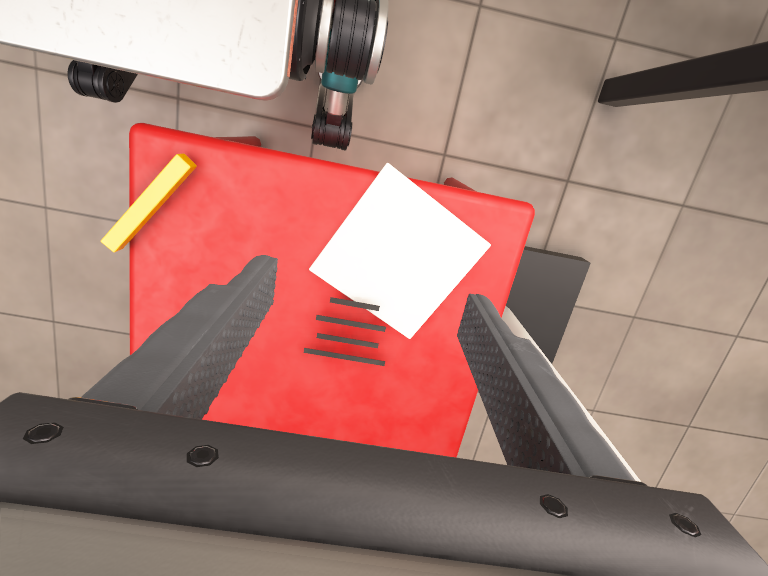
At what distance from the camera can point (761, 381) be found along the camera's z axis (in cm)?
120.5

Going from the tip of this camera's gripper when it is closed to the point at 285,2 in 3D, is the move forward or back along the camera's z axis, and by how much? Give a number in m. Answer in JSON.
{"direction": "forward", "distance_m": 0.230}

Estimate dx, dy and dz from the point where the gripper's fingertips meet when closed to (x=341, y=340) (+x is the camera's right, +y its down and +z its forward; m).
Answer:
(-0.055, 0.071, 0.402)

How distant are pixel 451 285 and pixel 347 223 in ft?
0.56

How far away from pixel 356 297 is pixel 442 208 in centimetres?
17.1

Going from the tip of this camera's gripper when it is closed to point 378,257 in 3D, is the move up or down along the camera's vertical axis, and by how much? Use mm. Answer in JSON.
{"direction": "up", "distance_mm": 47}

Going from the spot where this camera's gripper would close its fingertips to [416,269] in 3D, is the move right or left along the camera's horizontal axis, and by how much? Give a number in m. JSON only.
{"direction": "right", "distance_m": 0.052}

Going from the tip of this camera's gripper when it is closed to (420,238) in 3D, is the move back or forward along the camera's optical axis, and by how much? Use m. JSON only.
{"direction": "forward", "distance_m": 0.366}

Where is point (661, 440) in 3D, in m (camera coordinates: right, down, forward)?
(0.831, 0.457, 1.270)

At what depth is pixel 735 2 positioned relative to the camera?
2.902 feet

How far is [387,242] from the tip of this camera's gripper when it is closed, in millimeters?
374

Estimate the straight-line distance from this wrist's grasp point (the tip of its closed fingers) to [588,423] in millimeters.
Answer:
115

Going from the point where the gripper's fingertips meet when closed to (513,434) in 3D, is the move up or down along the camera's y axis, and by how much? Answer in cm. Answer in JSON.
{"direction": "down", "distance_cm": 4.0}

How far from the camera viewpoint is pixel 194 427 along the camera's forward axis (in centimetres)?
7.2

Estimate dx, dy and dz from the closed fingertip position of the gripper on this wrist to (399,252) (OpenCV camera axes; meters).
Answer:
(0.028, -0.054, 0.372)

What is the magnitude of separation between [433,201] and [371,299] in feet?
0.53

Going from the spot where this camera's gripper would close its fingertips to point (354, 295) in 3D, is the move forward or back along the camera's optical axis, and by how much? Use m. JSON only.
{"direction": "forward", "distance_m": 0.393}

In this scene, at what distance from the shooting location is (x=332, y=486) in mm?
66

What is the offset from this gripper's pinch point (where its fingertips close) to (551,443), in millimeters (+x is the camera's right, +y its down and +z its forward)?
(49, 35, -100)

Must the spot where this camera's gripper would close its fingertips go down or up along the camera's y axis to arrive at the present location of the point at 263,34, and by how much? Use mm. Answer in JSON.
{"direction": "up", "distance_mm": 273}
